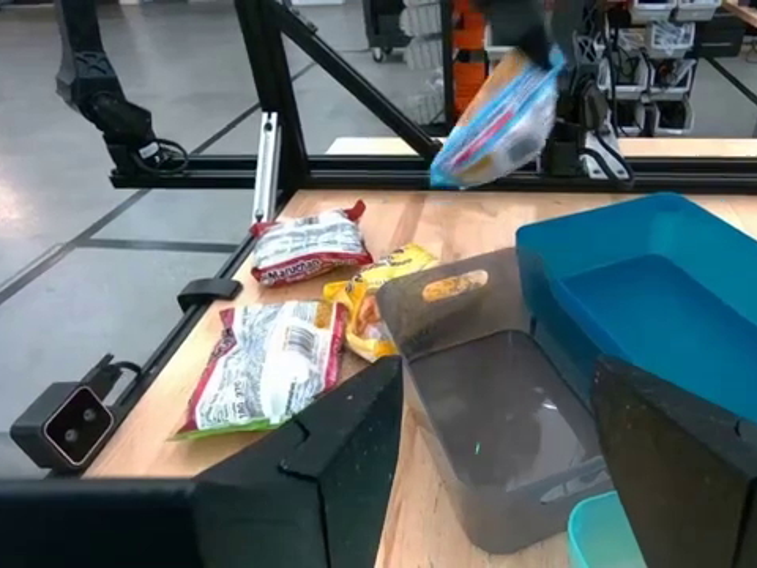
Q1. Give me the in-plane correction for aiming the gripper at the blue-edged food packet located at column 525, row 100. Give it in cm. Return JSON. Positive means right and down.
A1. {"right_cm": 5.0, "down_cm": -5.2}

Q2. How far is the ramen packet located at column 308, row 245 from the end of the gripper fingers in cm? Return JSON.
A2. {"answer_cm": 43.4}

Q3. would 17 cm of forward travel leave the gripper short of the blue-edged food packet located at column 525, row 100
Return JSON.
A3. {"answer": true}

